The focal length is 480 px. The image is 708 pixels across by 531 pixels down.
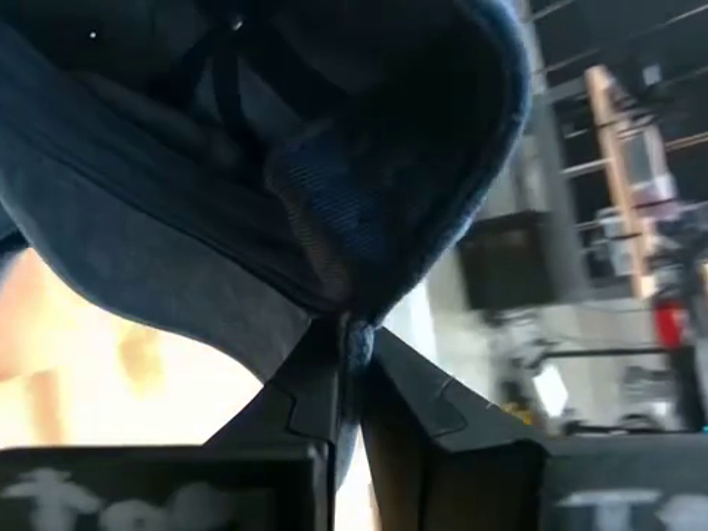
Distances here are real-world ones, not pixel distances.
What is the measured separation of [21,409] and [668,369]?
11.400 feet

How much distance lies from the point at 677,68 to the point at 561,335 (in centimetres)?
176.6

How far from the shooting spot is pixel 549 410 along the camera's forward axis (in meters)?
3.08

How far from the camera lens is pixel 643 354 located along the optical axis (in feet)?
11.32

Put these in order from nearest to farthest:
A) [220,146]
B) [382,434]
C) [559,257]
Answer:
[382,434]
[220,146]
[559,257]

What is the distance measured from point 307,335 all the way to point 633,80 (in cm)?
357.6

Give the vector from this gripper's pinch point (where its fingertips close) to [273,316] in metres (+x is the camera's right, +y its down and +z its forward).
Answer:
(-0.023, -0.004, 0.025)

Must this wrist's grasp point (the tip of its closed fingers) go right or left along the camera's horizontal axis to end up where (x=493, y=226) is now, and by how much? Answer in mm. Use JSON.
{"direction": "right", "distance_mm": 729}

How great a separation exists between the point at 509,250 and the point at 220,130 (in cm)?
259.2

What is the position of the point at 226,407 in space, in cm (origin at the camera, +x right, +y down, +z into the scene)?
(-11.4, 12.7, 41.9)

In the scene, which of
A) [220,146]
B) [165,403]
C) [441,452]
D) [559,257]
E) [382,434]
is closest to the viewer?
[441,452]

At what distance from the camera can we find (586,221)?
2761 mm

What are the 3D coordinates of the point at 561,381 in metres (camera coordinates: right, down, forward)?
(1.378, 0.776, 3.335)

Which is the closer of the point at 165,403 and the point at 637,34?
the point at 165,403

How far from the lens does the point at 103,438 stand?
331 millimetres

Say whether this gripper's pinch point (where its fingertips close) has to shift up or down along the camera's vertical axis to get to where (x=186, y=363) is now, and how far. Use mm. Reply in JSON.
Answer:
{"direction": "down", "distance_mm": 65}

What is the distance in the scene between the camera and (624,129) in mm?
2701

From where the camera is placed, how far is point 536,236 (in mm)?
2517

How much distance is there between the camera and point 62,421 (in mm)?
311

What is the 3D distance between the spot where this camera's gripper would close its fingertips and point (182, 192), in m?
0.08

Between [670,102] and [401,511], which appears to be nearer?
[401,511]

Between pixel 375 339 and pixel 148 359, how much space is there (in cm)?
32.7

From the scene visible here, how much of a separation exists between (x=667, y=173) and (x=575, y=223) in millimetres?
568

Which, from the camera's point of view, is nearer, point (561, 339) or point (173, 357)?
point (173, 357)

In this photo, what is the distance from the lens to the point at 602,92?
105.49 inches

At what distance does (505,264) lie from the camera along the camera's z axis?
8.593 ft

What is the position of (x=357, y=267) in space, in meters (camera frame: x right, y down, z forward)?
(0.001, 0.001, 0.116)
